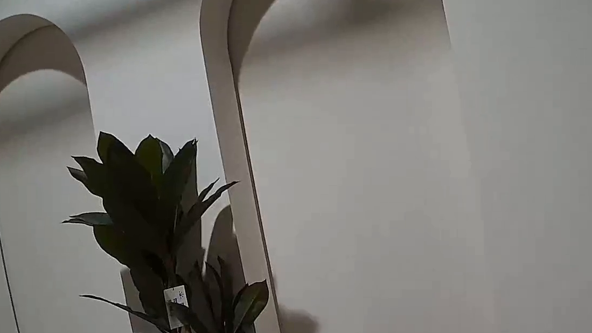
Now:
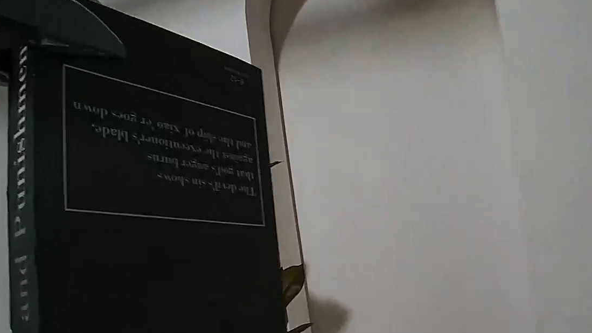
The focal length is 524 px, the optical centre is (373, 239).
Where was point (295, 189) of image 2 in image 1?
[260, 204]
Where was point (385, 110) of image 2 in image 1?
[344, 123]
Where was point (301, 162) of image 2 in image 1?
[265, 178]
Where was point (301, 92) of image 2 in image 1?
[261, 109]
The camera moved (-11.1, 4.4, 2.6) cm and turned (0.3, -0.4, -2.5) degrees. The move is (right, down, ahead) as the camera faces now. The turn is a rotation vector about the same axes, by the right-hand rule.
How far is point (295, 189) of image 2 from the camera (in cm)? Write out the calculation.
In image 1: (260, 204)
Lens distortion: small
Without the rotation = (260, 204) rotated by (-0.3, 0.4, 2.5) degrees = (265, 202)
Disparity in x = 265 - 295 = -30 px
Pixels from centre = 265 - 373 = -108 px
Depth = (focal length * move right - pixels from centre * move ahead) / disparity = (524 * (-11.1) - (-108) * 2.6) / (-30) = (-5816.4 - (-280.8)) / (-30) = -5535.6 / (-30) = 184.5 cm
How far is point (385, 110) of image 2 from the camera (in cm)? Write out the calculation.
In image 1: (344, 123)
Lens distortion: small
Without the rotation = (344, 123) rotated by (-0.3, 0.4, 2.5) degrees = (353, 125)
Disparity in x = 353 - 385 = -32 px
Pixels from centre = 353 - 373 = -20 px
Depth = (focal length * move right - pixels from centre * move ahead) / disparity = (524 * (-11.1) - (-20) * 2.6) / (-32) = (-5816.4 - (-52)) / (-32) = -5764.4 / (-32) = 180.1 cm
